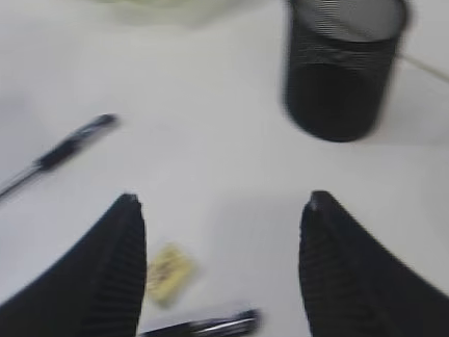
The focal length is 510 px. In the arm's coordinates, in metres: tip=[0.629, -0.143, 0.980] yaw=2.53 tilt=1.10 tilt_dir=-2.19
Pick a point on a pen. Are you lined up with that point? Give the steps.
Pen: pixel (199, 331)
Spot straight below the gripper: below the picture
Error right in the picture ≈ -0.007 m
Error up in the picture ≈ 0.023 m
Picture right, in the arm's axes = (cos(yaw), sin(yaw)) = (cos(2.53), sin(2.53)) = (-0.819, 0.574)
Picture up, in the arm's axes = (-sin(yaw), cos(yaw)) = (-0.574, -0.819)
Move = error right × picture right + error up × picture up = -0.007 × (-0.819, 0.574) + 0.023 × (-0.574, -0.819) = (-0.007, -0.023) m
New position = tip + move = (0.629, -0.143) + (-0.007, -0.023) = (0.622, -0.166) m
Distance to move = √((-0.007)² + (-0.023)²) = 0.024 m
Lined up (within 0.02 m)? 0.024 ≥ 0.02, so no
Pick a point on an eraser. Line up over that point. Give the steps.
Eraser: pixel (168, 271)
Spot straight below the gripper: below the picture
Error right in the picture ≈ -0.025 m
Error up in the picture ≈ 0.057 m
Picture right, in the arm's axes = (cos(yaw), sin(yaw)) = (cos(2.53), sin(2.53)) = (-0.819, 0.574)
Picture up, in the arm's axes = (-sin(yaw), cos(yaw)) = (-0.574, -0.819)
Move = error right × picture right + error up × picture up = -0.025 × (-0.819, 0.574) + 0.057 × (-0.574, -0.819) = (-0.012, -0.061) m
New position = tip + move = (0.629, -0.143) + (-0.012, -0.061) = (0.617, -0.204) m
Distance to move = √((-0.012)² + (-0.061)²) = 0.062 m
Lined up already (within 0.02 m)? 0.062 ≥ 0.02, so no
